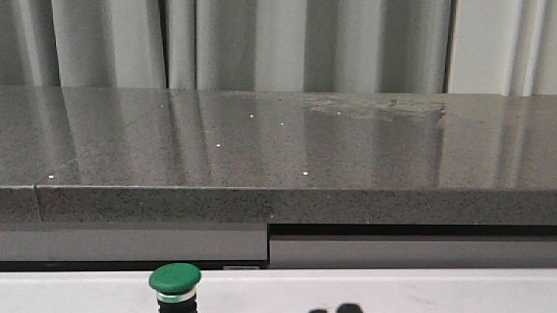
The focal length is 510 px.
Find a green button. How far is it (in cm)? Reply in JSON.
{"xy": [179, 277], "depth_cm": 39.4}
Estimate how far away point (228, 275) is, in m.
0.552
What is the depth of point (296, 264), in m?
0.572
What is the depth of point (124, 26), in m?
1.077
